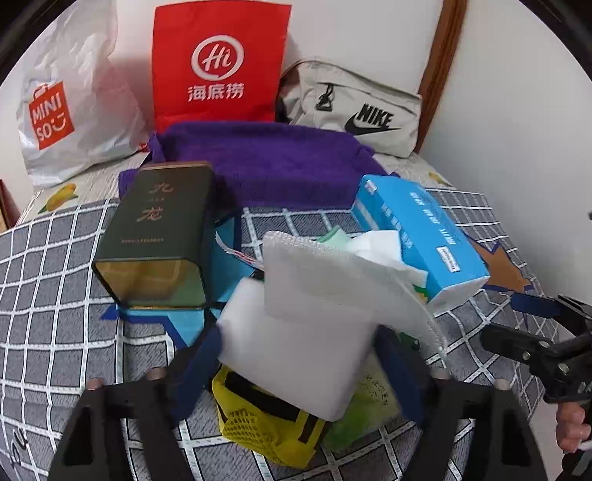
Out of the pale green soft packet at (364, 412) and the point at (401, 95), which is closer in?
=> the pale green soft packet at (364, 412)
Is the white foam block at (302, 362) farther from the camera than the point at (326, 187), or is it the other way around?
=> the point at (326, 187)
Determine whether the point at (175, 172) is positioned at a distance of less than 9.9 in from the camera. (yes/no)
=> yes
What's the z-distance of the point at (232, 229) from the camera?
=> 231 mm
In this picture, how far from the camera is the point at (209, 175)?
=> 194 mm
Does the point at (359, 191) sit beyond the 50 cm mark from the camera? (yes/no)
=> no
